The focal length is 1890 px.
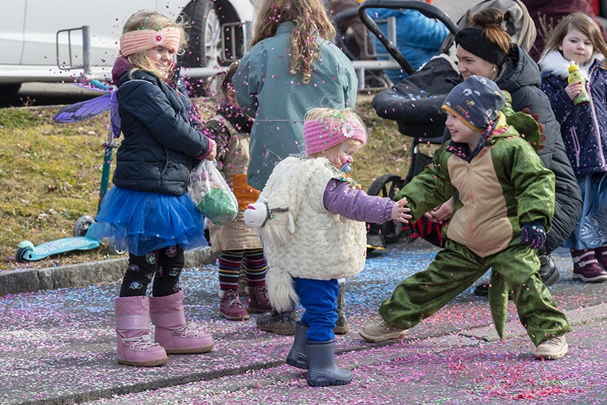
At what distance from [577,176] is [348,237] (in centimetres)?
408

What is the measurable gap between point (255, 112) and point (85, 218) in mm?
3513

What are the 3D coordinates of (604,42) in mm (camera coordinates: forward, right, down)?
(12349, 1964, -1043)

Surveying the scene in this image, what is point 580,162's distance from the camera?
12180mm

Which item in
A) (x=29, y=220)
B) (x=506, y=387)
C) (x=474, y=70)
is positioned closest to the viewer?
(x=506, y=387)

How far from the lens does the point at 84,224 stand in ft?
43.9

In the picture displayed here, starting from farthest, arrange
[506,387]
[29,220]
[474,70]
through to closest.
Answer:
1. [29,220]
2. [474,70]
3. [506,387]

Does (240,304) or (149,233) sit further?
(240,304)

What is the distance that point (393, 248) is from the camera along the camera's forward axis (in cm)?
1436

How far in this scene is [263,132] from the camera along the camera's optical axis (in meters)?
9.92

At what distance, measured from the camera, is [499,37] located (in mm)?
10381

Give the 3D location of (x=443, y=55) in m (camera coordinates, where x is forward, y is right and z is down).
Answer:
(12.68, 0.94, -0.99)

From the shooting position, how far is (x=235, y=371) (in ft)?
29.6

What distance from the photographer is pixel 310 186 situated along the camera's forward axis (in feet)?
28.0

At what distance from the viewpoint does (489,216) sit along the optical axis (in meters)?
9.22

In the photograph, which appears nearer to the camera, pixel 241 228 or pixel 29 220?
pixel 241 228

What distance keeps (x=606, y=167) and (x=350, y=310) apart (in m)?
2.15

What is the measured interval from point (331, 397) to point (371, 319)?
237 cm

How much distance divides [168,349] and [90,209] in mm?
4905

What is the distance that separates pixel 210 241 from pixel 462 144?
2107 mm

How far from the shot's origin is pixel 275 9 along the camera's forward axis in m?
9.96

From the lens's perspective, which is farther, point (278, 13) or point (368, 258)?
point (368, 258)

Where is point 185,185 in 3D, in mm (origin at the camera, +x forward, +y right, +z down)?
(9428, -586, -86)
